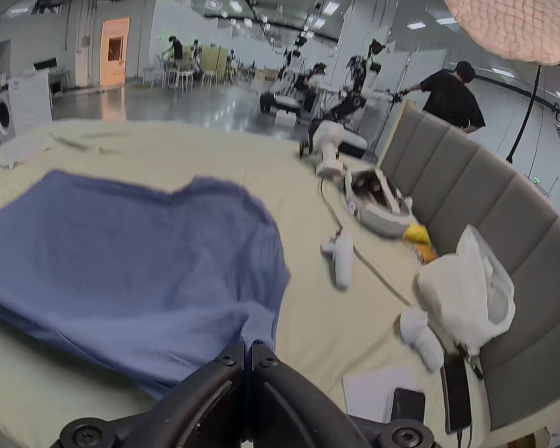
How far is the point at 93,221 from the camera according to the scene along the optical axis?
34.0 cm

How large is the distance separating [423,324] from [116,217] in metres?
0.621

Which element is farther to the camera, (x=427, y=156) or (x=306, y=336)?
(x=427, y=156)

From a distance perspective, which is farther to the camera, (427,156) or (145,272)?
(427,156)

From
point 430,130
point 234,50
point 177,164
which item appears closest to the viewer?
point 177,164

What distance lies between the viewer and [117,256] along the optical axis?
302mm

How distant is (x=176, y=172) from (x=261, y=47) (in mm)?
6586

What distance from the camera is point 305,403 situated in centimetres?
5.6

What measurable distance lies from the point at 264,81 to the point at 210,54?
1.731 m

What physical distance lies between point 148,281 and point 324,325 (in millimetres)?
278

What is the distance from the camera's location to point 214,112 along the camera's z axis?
3.098 m

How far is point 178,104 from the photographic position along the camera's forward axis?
3.207 m

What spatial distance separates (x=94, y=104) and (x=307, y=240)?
4.835m

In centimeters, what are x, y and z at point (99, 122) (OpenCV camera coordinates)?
(-85.6, -53.7, 80.1)

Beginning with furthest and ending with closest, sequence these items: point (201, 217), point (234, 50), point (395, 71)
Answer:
point (234, 50), point (395, 71), point (201, 217)

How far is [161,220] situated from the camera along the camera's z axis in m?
0.397

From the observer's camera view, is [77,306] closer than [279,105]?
Yes

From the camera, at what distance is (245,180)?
23.56 inches

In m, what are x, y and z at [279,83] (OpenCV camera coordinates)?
(0.065, -2.476, 3.517)

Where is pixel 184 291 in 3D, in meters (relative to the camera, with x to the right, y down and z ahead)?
(-0.139, 0.098, 0.299)

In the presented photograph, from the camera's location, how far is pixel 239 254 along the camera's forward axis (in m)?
0.389

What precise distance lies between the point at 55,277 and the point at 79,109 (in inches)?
178.39

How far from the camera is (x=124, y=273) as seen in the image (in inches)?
11.22
